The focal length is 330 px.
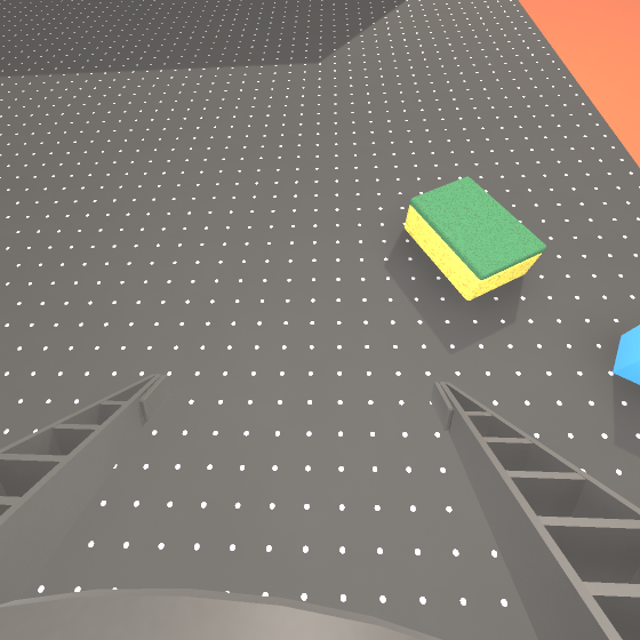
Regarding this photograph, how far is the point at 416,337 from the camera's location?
24.3cm

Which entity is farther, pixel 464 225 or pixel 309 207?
pixel 309 207

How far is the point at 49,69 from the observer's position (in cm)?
48.2

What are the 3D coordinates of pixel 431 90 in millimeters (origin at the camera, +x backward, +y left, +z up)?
(-408, -140, 288)

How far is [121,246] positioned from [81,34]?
512 millimetres

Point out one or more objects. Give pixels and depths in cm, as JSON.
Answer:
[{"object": "sponge", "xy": [471, 237], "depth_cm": 24.4}]

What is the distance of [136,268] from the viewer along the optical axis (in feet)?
0.943

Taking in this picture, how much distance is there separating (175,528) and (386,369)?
0.534 feet

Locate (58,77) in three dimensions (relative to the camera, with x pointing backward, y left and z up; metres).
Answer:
(-0.468, 0.376, 0.350)

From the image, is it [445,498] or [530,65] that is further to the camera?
[530,65]

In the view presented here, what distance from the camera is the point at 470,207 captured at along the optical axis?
26.0cm

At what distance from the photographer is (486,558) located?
17.7cm

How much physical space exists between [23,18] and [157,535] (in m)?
0.887

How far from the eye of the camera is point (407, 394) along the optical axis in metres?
0.222

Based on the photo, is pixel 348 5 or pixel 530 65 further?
pixel 348 5

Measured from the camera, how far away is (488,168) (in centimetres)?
33.2

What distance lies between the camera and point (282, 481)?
0.653 ft

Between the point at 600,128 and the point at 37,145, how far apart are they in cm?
64.4
